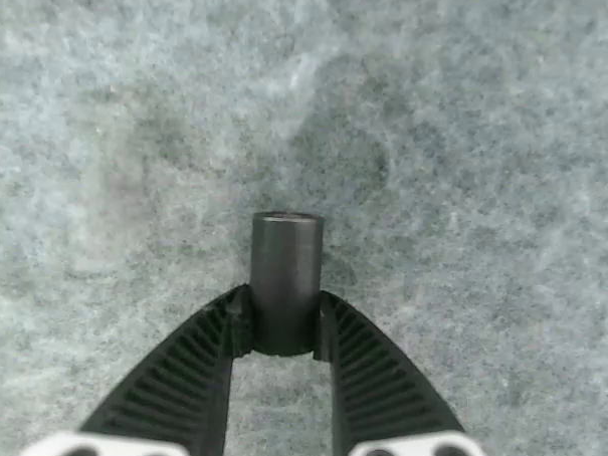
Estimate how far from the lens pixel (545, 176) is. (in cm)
Approximately 12.5 cm
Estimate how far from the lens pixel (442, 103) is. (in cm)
Approximately 12.3 cm
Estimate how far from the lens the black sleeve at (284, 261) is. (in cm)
Approximately 11.5 cm
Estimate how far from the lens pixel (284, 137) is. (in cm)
Approximately 12.6 cm
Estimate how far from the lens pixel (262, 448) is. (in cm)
Approximately 14.4 cm
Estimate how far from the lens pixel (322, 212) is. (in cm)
Approximately 12.9 cm
